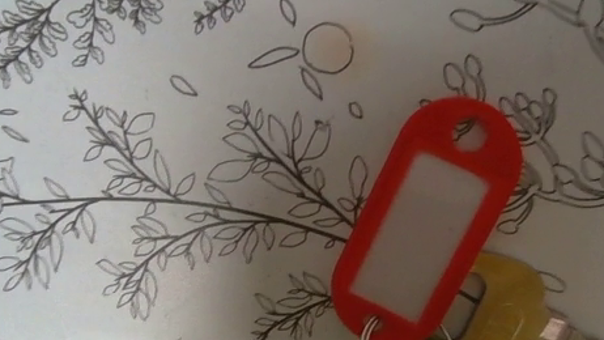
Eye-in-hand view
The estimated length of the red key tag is 1.8 inches.
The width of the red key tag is 0.9 inches.
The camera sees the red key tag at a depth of 3.7 inches.
